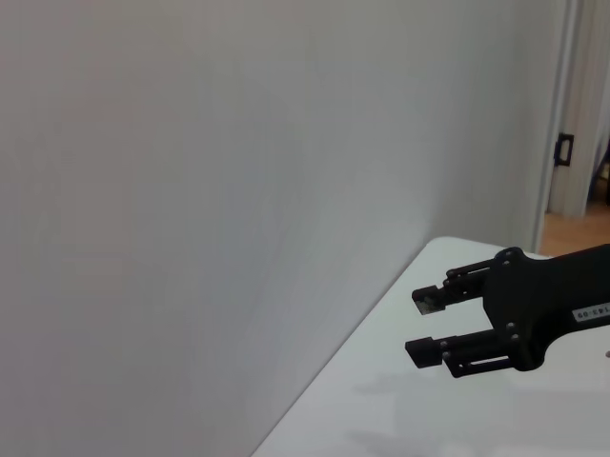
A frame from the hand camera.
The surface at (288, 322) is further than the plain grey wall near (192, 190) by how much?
5.1 in.
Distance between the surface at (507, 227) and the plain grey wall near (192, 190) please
34.8 in.
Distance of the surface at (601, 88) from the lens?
71.6 in.
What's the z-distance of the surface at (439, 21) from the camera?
24.4 in.
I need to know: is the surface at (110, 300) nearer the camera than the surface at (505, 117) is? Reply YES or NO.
YES.
